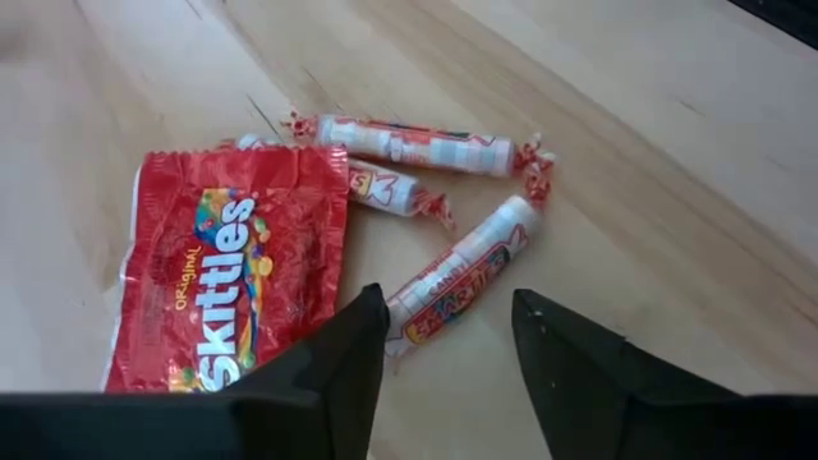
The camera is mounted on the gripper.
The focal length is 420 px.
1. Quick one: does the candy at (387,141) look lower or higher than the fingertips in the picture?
higher
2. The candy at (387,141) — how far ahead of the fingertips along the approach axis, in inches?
1.3 in
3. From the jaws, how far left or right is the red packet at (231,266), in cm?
left: 6.3 cm
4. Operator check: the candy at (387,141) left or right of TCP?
left
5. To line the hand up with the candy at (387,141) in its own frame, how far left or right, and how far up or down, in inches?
left: 0.7 in / up: 1.5 in
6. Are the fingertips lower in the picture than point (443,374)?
no
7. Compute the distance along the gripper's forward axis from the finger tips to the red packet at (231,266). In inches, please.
0.5 in
